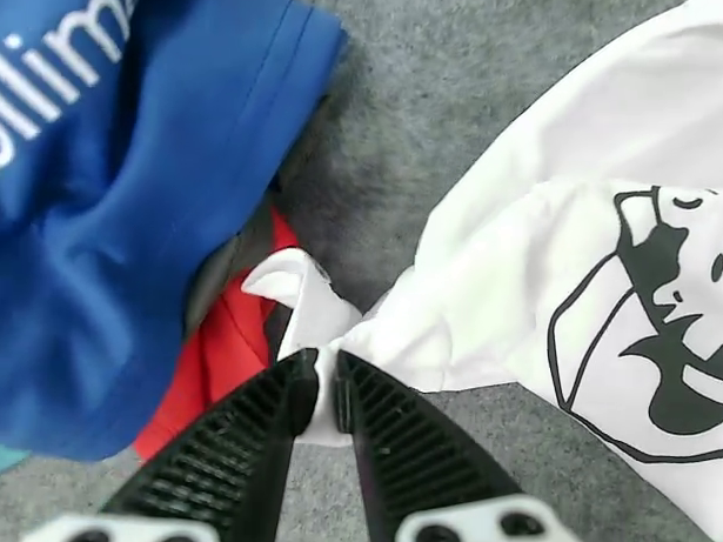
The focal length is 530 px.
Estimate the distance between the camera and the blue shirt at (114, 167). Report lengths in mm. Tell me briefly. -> Approximately 134 mm.
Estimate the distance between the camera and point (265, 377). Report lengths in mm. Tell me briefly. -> Approximately 114 mm.
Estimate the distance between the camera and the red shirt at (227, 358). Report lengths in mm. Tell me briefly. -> Approximately 197 mm.
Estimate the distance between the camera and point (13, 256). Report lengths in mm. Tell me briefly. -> Approximately 133 mm.
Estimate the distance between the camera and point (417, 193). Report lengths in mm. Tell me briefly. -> Approximately 211 mm.
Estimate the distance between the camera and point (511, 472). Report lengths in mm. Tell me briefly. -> Approximately 245 mm.
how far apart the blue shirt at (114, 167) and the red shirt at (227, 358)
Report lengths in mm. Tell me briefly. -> The distance is about 87 mm.
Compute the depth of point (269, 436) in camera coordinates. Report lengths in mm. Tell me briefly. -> It's 97 mm away.
